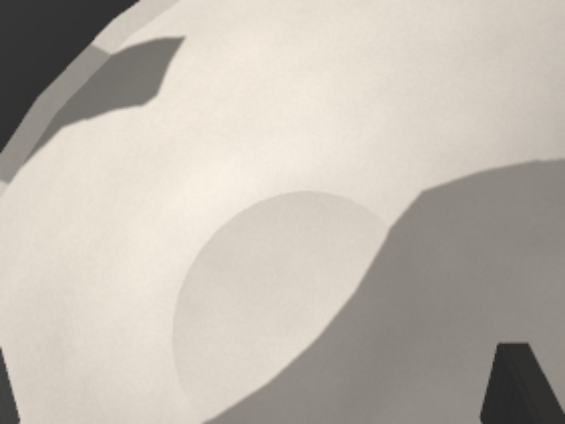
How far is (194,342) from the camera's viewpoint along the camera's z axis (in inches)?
6.33

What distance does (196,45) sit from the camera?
12.0cm

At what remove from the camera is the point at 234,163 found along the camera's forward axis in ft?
0.52

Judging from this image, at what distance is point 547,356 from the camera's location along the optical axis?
182 millimetres

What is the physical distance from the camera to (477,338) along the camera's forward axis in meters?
0.19

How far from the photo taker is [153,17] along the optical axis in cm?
9.2

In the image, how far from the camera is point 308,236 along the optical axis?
170 mm

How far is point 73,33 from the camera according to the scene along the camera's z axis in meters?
0.15

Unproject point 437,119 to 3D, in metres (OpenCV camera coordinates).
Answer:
(0.037, -0.022, 0.165)

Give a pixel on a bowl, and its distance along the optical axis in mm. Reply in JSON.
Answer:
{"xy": [364, 258], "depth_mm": 177}
